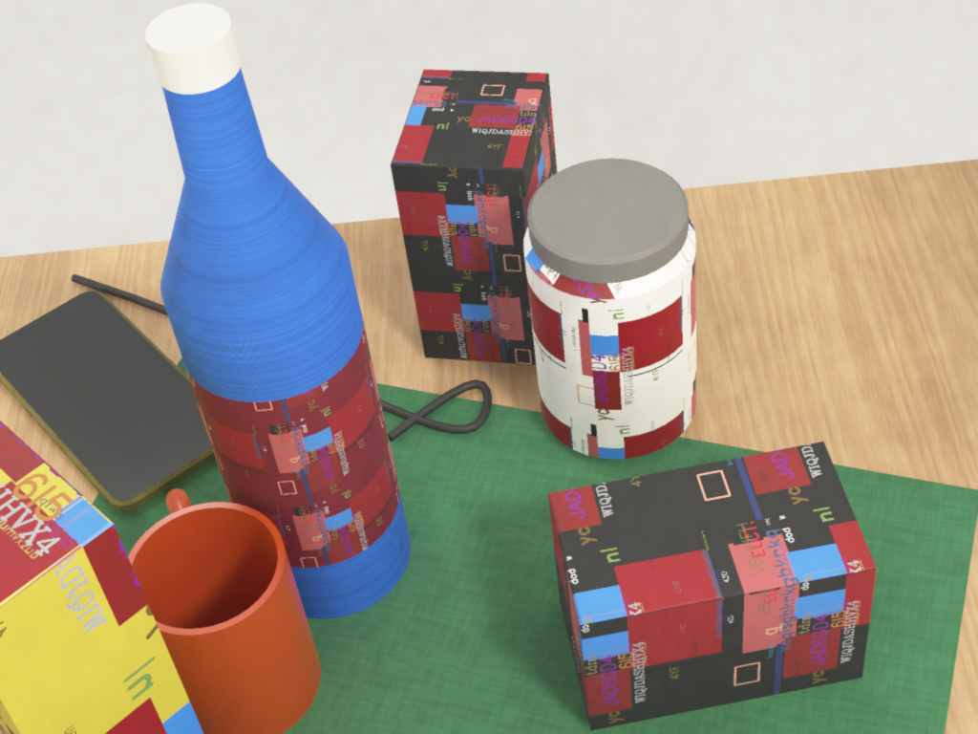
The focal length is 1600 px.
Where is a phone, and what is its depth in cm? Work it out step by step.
Pixel: (107, 399)
Edges: (56, 444), (161, 351)
Apparent span = √((161 - 56)² + (444 - 351)²) = 140 px
Physical span ≈ 7.7 cm
Distance = focal length × physical span / apparent span = 1600 × 7.7 / 140 = 88.0 cm
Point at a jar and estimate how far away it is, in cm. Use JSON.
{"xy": [613, 307], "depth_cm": 71.3}
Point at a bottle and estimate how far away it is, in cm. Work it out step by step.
Pixel: (273, 333)
Edges: (176, 339), (353, 280)
Apparent span = √((353 - 176)² + (339 - 280)²) = 187 px
Physical span ≈ 7.4 cm
Distance = focal length × physical span / apparent span = 1600 × 7.4 / 187 = 63.3 cm
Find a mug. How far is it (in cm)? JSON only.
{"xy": [214, 586], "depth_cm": 72.4}
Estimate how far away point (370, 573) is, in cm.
73.4
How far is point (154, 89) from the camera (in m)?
2.225
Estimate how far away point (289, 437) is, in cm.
65.4
